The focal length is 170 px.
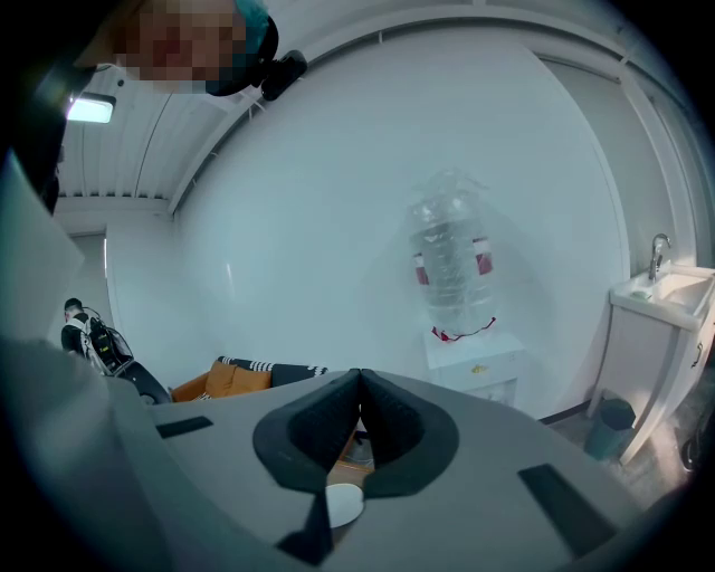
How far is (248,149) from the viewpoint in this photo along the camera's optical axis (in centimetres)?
98.9

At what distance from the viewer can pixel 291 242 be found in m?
0.923

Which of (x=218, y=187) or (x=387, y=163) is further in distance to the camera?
(x=218, y=187)

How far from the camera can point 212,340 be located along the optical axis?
1.480 m

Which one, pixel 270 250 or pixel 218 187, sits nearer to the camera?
pixel 270 250

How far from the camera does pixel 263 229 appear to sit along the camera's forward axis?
99.4 cm

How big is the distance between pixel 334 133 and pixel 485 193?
824 millimetres

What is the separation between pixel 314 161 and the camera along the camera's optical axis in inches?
31.49

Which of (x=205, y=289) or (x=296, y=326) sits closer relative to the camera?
(x=296, y=326)

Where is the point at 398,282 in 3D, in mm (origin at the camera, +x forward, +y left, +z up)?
(738, -172, 23)

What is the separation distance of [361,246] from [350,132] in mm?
632

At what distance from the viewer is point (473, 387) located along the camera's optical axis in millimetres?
402

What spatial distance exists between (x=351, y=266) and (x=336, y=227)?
21.1 cm

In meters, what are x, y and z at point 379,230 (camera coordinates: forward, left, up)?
(0.735, -0.088, 0.255)

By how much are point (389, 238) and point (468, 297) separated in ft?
1.403

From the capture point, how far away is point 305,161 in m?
0.819

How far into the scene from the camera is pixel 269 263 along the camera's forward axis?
39.56 inches

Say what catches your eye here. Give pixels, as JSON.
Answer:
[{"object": "lamp", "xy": [91, 107]}]
